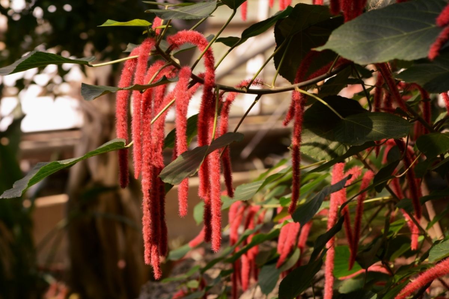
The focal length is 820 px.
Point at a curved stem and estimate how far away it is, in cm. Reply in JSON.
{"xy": [213, 39], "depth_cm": 136.2}
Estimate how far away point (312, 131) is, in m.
1.50
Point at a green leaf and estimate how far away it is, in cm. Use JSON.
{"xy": [104, 90], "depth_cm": 130.9}
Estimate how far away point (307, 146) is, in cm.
151.7
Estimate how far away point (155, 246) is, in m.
1.34
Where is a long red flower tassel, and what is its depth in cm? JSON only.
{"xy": [182, 130], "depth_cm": 128.8}
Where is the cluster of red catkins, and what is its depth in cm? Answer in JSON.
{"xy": [155, 139], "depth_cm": 133.3}
